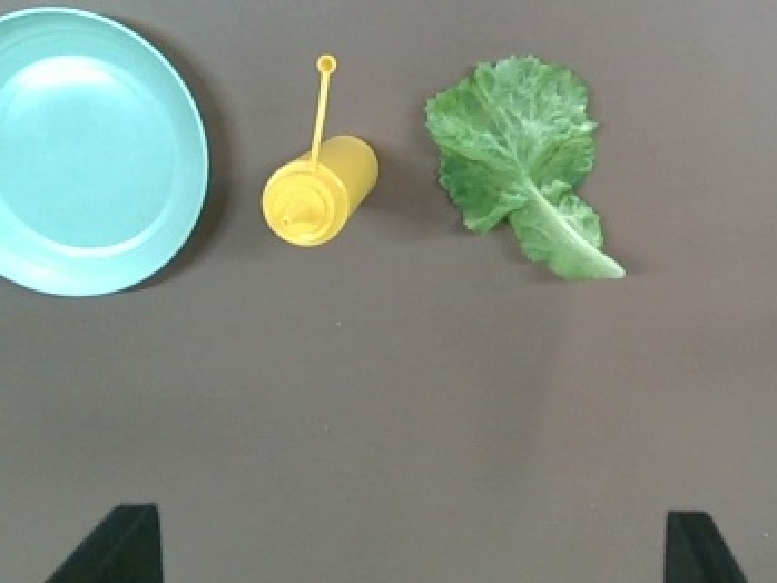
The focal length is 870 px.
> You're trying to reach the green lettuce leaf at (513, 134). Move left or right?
Right.
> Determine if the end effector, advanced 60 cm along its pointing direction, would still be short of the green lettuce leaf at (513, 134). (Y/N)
N.
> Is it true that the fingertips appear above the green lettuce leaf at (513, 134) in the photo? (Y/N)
N.
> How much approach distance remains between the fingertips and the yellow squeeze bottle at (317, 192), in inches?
Roughly 12.1 in.
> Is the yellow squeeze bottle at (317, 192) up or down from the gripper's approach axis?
Up.
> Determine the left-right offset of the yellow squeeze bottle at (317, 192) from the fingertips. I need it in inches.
Left 2.8 in.
